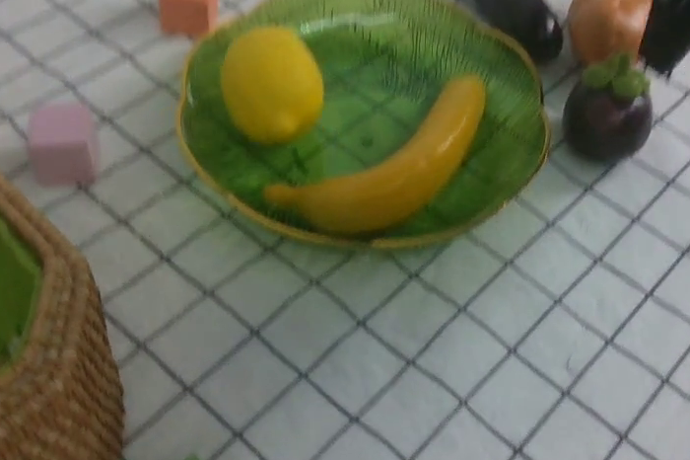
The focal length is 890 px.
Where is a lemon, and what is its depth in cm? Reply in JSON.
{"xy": [272, 78], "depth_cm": 57.1}
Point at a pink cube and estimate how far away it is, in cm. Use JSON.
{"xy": [62, 122], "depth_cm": 56.1}
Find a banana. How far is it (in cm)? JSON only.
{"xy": [351, 204], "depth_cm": 54.4}
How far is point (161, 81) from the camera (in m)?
0.657
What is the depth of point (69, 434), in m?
0.393
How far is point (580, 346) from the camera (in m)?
0.547
